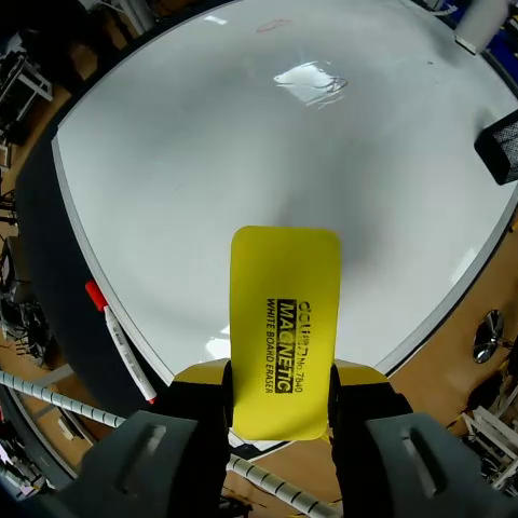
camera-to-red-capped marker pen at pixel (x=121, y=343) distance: 7.6 inches.
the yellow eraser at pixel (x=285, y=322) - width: 1.8 inches.
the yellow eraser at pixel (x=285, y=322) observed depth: 3.6 inches.
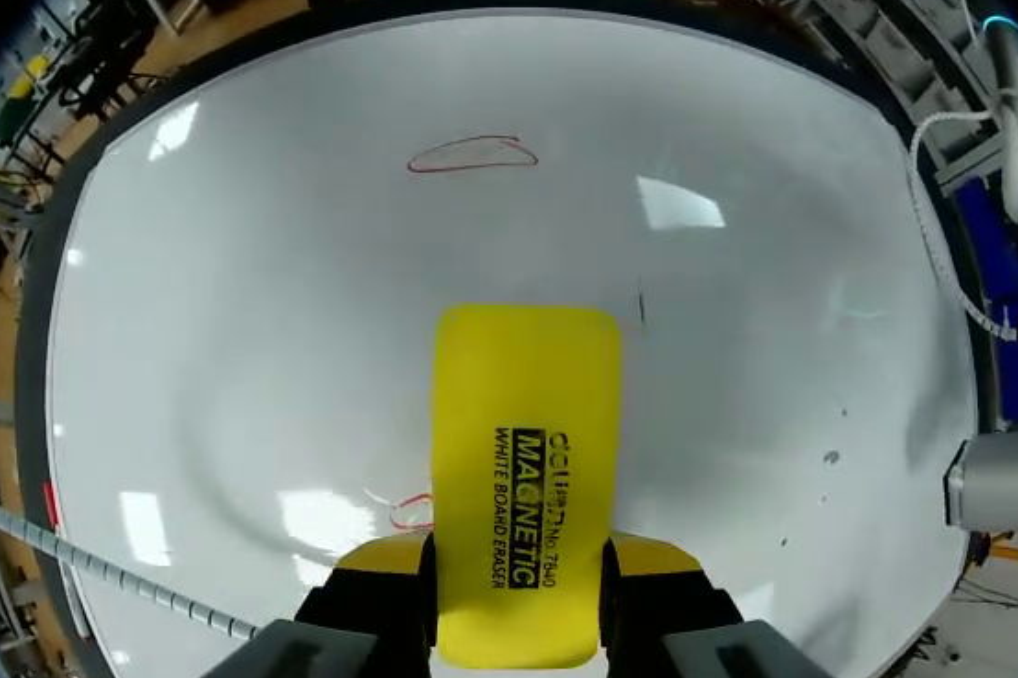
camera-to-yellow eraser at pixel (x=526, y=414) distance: 3.6 inches.
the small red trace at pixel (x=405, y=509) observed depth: 5.8 inches.
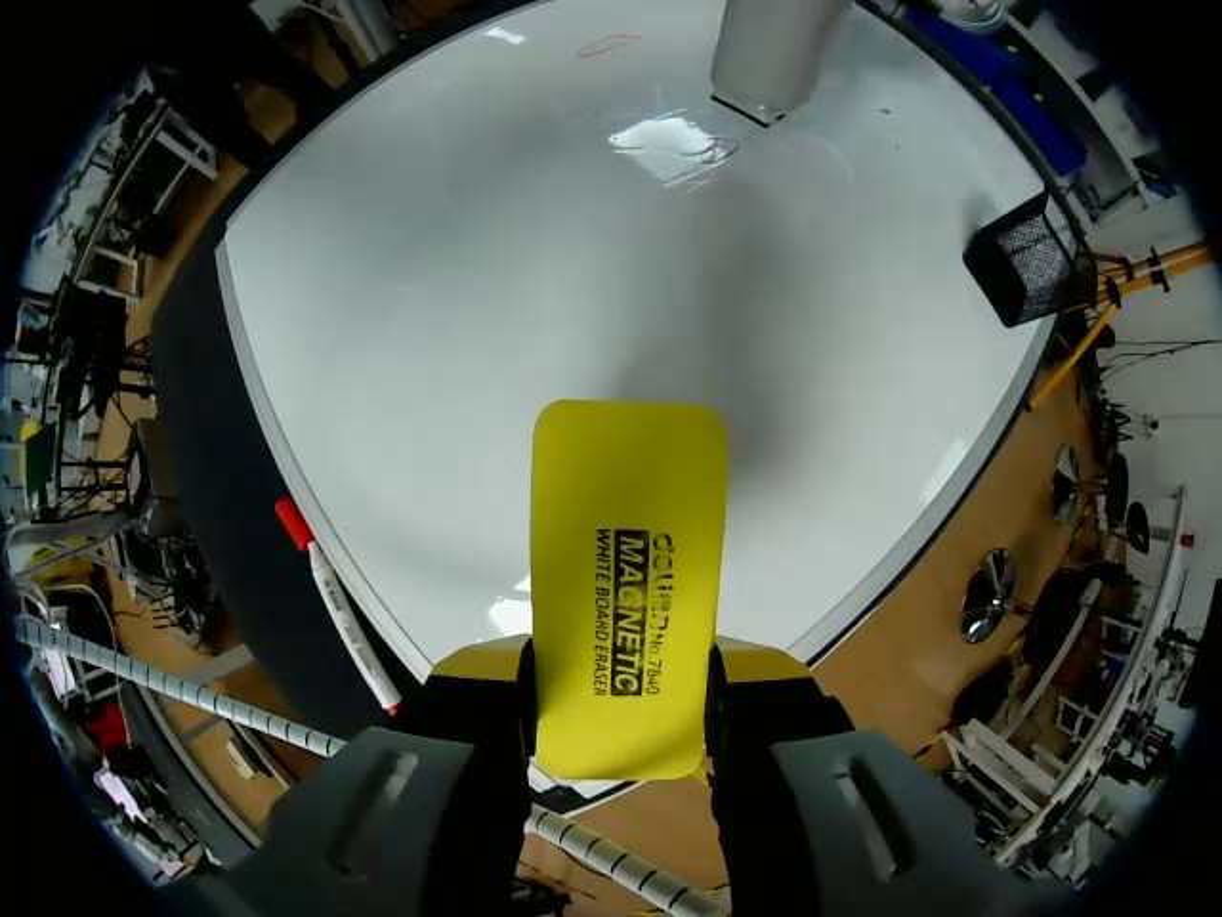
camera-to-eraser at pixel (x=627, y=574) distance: 3.6 inches.
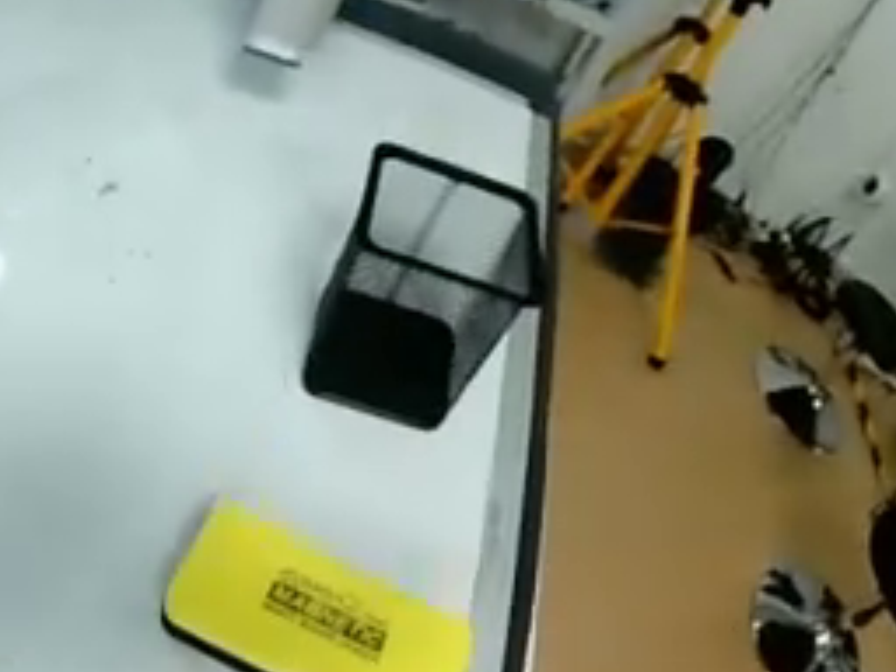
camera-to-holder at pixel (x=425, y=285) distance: 11.2 inches.
